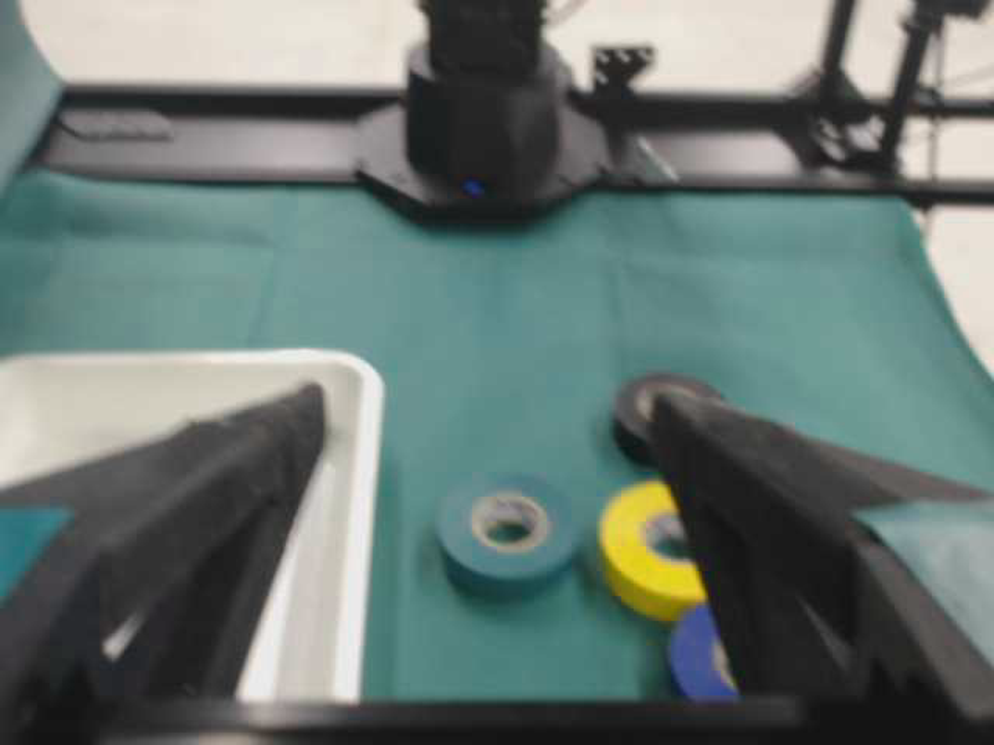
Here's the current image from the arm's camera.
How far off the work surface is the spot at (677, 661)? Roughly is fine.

approx. 21 mm

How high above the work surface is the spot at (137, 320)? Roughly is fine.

approx. 0 mm

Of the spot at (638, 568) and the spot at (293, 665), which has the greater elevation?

the spot at (638, 568)

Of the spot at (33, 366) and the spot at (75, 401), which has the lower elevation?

the spot at (75, 401)

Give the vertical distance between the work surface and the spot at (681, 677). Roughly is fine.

approx. 21 mm

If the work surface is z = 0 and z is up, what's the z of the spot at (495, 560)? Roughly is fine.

approx. 21 mm

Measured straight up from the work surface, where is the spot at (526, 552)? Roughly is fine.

approx. 21 mm

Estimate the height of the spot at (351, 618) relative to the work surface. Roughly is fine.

approx. 41 mm

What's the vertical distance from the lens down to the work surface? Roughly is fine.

approx. 393 mm

